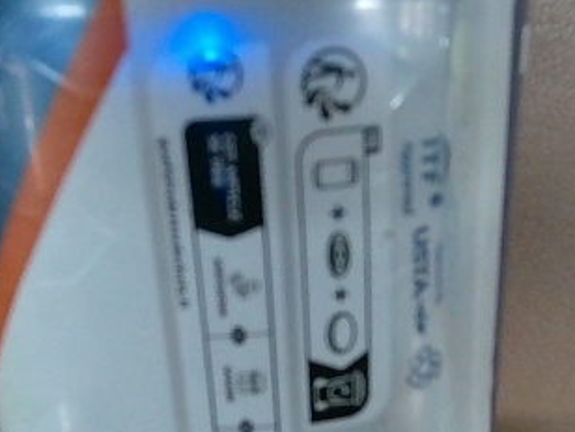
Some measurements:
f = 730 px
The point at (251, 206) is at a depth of 0.07 m.
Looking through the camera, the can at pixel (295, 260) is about 0.07 m away.
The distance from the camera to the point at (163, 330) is 0.07 m.
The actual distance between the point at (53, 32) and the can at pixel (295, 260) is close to 0.03 m.
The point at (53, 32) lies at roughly 0.07 m from the camera.
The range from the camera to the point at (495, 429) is 0.14 m.
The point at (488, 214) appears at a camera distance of 0.08 m.
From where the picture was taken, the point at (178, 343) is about 0.07 m away.
